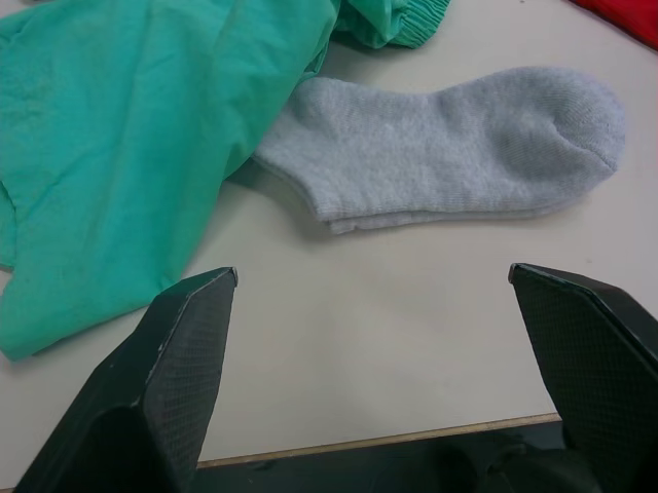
Q: Which direction, right or left, gets the grey sock at (512, 143) over to the red cloth at (635, 15)?
A: right
Q: The grey sock at (512, 143) remains still. In the picture, must the red cloth at (635, 15) travel down or up to get to it?
A: down
